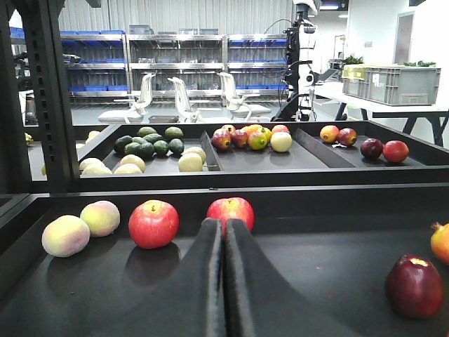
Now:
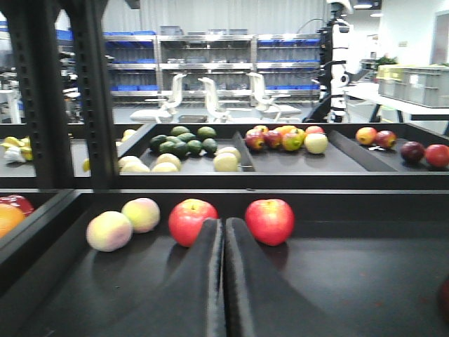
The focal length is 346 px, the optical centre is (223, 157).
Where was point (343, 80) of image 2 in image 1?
[309, 79]
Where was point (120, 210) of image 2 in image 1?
[78, 214]
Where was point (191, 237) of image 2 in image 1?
[150, 239]
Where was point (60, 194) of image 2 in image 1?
[15, 199]
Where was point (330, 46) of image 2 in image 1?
[297, 46]
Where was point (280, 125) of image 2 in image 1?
[247, 124]
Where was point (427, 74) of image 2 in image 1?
[388, 73]
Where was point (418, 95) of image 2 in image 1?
[380, 94]
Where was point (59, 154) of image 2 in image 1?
[14, 157]
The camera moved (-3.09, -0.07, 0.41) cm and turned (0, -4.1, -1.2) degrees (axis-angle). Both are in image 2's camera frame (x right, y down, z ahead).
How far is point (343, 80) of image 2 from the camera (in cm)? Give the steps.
In image 1: (309, 79)
Lens distortion: small
With the camera's turn undone = (309, 79) rotated by (0, 4.1, 1.2) degrees = (337, 79)
Shift in x = 337 - 343 = -6 px, too small to triangulate
Estimated depth ~ 217.2 cm
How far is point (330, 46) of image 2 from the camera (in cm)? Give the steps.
In image 1: (297, 46)
Lens distortion: small
With the camera's turn undone = (297, 46) rotated by (0, 4.1, 1.2) degrees = (326, 46)
Shift in x = 326 - 330 = -4 px, too small to triangulate
Estimated depth ~ 223.3 cm
